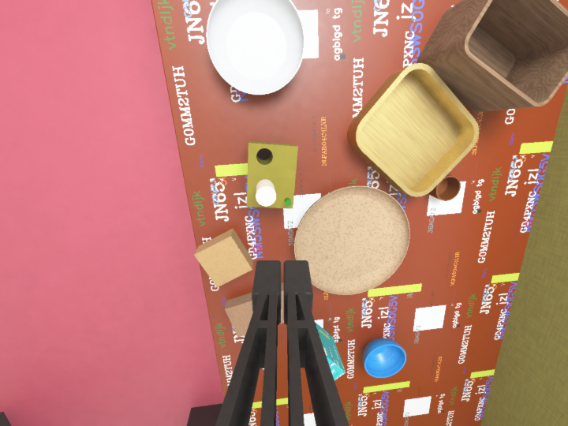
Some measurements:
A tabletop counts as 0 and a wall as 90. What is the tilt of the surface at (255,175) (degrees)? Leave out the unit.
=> 0
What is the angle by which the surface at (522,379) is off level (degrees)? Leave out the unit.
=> 90
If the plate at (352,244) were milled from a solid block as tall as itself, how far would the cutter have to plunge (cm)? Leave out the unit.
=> 2.3
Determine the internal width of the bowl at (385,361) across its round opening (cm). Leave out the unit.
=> 9.0
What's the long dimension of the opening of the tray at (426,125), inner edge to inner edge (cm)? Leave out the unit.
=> 16.9
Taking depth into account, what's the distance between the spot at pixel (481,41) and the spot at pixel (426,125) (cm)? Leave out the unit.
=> 15.3
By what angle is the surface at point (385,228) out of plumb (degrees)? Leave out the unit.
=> 90
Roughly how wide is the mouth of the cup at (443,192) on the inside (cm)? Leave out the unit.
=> 4.3
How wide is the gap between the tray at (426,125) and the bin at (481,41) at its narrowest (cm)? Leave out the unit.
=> 0.6
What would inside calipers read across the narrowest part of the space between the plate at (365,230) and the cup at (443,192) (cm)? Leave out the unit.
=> 6.3
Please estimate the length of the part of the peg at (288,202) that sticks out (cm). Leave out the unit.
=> 1.5
